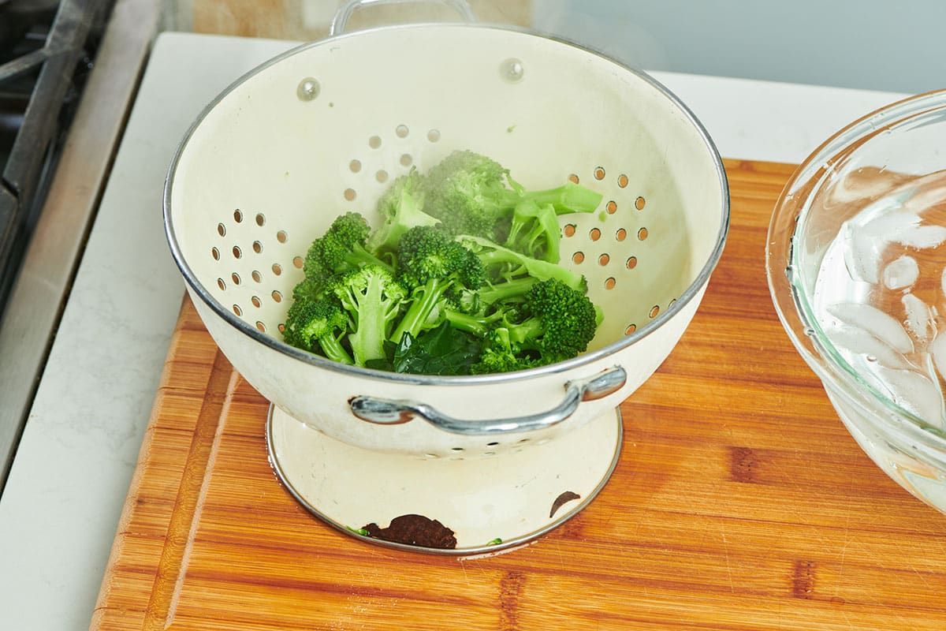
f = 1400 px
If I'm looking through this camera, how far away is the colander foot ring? 61.2cm
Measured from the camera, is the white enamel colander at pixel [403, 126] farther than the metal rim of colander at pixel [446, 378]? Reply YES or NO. YES
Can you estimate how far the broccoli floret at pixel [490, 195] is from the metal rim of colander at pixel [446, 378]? 18.9cm
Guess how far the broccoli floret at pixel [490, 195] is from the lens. 67.7cm
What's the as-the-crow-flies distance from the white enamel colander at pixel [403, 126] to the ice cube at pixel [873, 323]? 24.7cm
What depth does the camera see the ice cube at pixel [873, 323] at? 63.7cm
